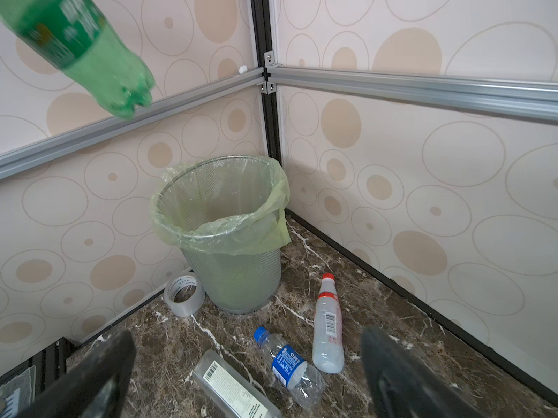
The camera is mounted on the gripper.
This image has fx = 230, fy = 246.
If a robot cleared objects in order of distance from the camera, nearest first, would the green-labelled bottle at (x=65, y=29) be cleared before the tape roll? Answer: yes
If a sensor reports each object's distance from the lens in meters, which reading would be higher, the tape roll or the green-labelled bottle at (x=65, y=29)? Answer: the tape roll
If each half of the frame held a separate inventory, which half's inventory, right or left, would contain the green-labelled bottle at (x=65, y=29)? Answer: left
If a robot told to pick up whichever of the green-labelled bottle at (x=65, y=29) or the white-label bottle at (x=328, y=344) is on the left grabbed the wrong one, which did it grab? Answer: the white-label bottle
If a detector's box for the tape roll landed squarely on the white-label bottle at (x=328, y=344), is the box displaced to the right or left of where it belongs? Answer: right
